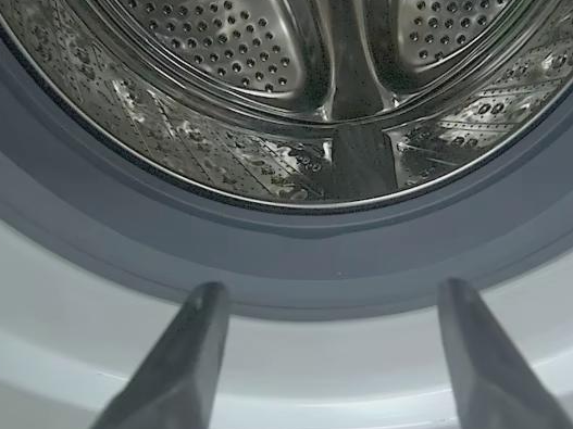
* **the drum @ (304,30) depth estimate:** 57 centimetres
* **the spot at (76,215) depth estimate:** 24 centimetres
* **the spot at (5,242) depth estimate:** 25 centimetres
* **the spot at (509,191) depth estimate:** 26 centimetres
* **the spot at (30,206) depth estimate:** 24 centimetres
* **the spot at (316,51) depth estimate:** 58 centimetres
